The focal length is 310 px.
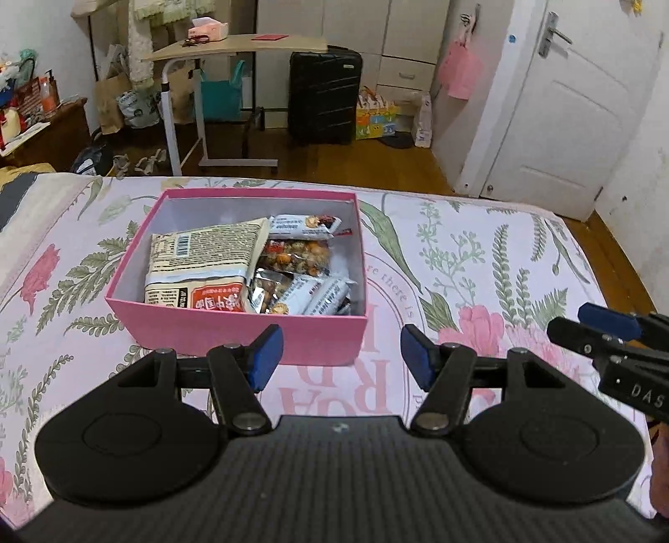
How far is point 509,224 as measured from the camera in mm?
599

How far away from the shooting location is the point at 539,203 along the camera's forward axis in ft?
4.812

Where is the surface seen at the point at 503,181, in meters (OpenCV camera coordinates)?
(0.843, -0.390, 1.400)

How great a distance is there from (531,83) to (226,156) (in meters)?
1.492

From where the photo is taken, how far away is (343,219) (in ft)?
1.508

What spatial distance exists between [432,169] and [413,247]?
1.262 m

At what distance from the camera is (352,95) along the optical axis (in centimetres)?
146.9

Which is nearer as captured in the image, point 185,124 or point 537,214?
point 537,214

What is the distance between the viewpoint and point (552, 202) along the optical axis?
145.3cm

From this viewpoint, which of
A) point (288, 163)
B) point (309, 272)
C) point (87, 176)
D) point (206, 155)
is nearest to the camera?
point (309, 272)

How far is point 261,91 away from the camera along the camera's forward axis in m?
1.559

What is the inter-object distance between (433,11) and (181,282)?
6.138 ft

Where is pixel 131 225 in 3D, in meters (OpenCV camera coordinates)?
(-0.387, -0.061, 0.492)

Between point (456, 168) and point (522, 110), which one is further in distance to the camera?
point (456, 168)

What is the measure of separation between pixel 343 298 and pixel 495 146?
1298mm

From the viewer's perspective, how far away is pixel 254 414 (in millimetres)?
63

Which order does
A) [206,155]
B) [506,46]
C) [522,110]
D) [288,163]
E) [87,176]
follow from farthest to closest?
[288,163] → [206,155] → [522,110] → [506,46] → [87,176]

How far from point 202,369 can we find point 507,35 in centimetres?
143.3

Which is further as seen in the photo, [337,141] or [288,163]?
[337,141]

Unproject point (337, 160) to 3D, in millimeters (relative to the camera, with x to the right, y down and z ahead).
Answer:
(0, -511, 1569)

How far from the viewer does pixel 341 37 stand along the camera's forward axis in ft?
4.569

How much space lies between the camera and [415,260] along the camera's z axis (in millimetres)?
497

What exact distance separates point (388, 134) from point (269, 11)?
1.025m
